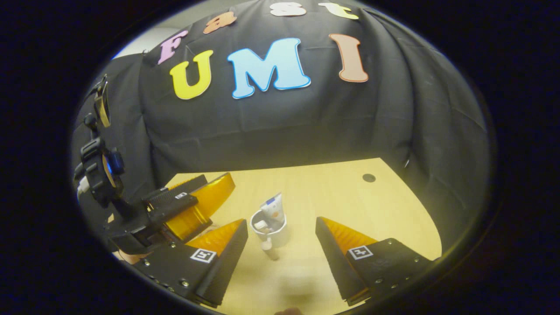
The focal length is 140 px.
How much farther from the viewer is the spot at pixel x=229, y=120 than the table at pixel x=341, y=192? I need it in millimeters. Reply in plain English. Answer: The spot at pixel x=229, y=120 is farther by 212 mm.
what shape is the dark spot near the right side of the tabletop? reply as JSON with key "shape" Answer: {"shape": "round"}
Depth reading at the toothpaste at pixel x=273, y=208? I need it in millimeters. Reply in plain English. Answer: Depth: 220 mm.
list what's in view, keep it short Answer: table, cup, white tube, gripper fingers, black curtain, colorful letters
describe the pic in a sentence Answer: A fisheye view of a light wood table with a small cup holding a white tube, black and orange gripper fingers around it, and colorful letters on a black curtain behind.
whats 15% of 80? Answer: 15% of 80 is 12.
